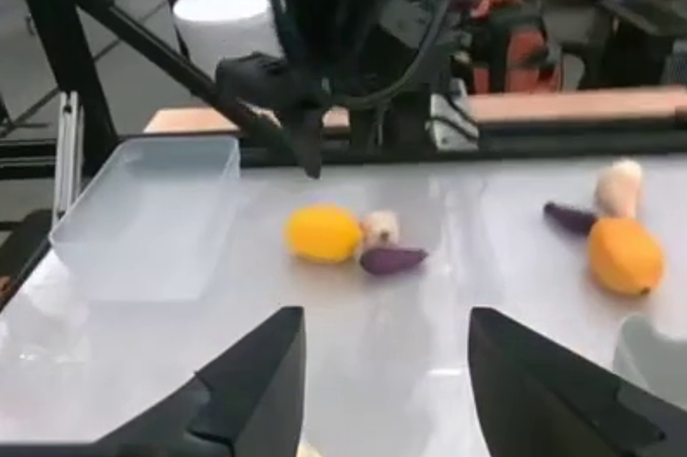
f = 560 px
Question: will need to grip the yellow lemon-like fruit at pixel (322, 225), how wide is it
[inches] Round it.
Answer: 3 inches.

